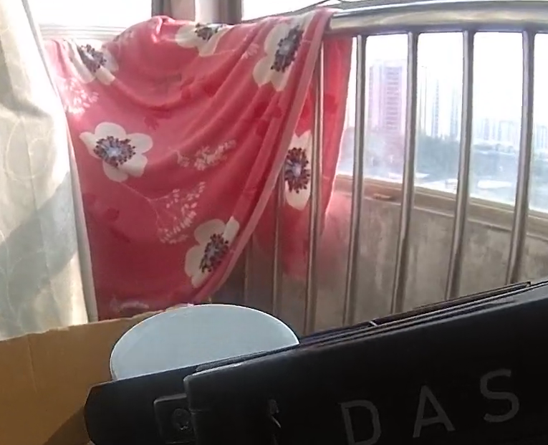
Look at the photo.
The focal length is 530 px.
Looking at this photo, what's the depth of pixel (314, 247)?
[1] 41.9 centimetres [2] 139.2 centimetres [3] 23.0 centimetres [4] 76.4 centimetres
2
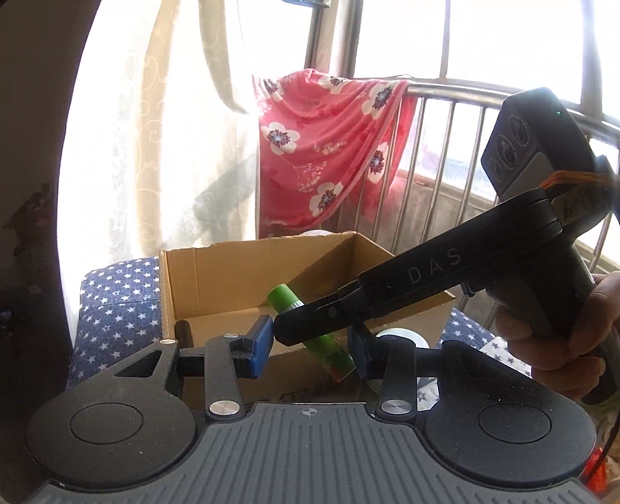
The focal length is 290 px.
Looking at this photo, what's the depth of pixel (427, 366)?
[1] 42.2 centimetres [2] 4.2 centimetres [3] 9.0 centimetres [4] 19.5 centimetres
3
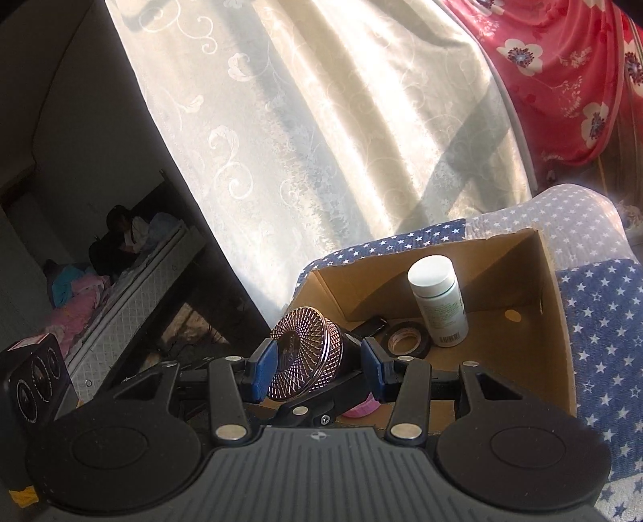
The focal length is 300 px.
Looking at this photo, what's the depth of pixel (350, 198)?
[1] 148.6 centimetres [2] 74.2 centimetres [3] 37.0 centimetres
2
